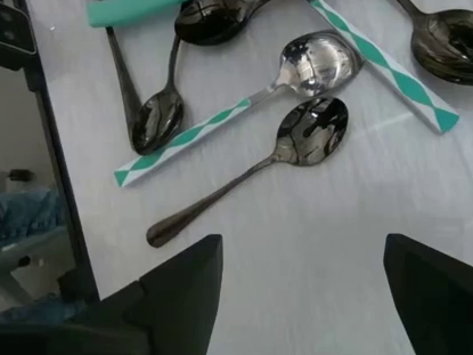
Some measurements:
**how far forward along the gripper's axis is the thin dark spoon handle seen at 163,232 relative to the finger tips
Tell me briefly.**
Estimated 0.150 meters.

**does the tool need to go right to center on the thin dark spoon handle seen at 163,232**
no

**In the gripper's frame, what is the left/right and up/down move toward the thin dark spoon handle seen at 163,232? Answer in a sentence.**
It's 0.088 meters left and 0.074 meters down in the gripper's frame.

